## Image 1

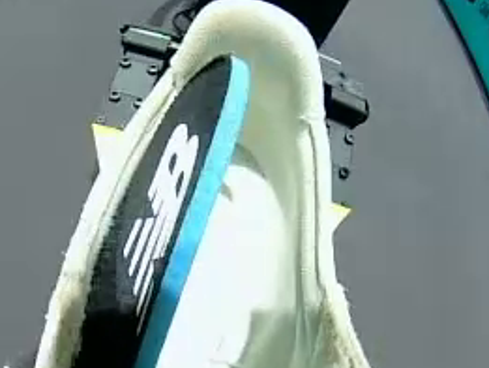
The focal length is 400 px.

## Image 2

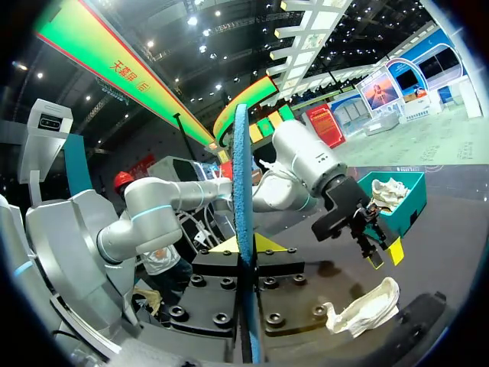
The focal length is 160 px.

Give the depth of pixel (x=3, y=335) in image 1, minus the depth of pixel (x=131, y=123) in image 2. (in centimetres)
-558.5 centimeters.

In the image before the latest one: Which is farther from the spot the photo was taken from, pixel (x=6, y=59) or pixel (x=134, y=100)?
Pixel (x=6, y=59).

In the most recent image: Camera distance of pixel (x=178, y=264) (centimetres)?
119.0 centimeters.

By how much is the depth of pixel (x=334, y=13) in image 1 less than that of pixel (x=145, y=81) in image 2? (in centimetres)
403.9 centimeters.

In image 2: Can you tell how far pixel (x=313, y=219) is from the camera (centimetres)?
91.5 centimeters.

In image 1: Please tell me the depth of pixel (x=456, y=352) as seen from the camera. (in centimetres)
21.1 centimeters.

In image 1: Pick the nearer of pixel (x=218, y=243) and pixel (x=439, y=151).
Pixel (x=218, y=243).

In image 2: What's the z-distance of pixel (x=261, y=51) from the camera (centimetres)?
546.5 centimeters.

